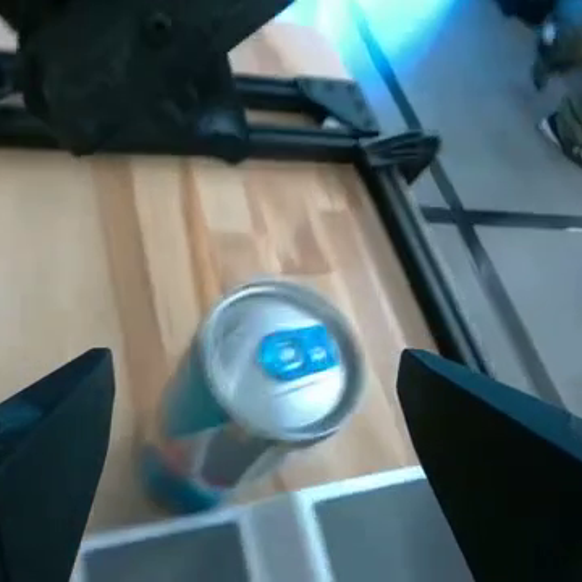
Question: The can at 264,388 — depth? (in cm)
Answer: 15.3

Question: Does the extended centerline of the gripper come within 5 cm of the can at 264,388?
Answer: yes

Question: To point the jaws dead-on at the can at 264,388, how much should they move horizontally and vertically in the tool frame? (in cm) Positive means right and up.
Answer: [0.2, -2.5]

